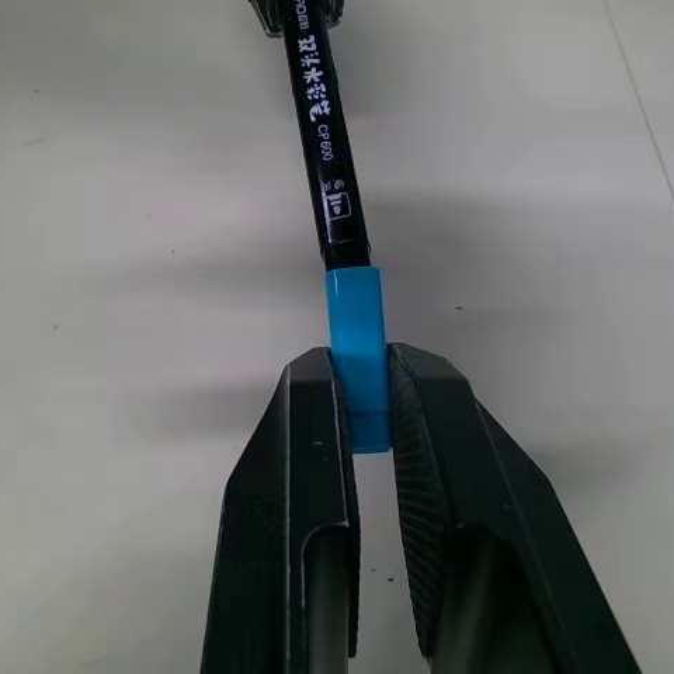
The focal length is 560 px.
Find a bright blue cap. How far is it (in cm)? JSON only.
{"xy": [353, 288], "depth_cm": 9.9}
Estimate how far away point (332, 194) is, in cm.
10.7
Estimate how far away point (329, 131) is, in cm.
11.0
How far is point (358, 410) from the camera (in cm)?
9.3
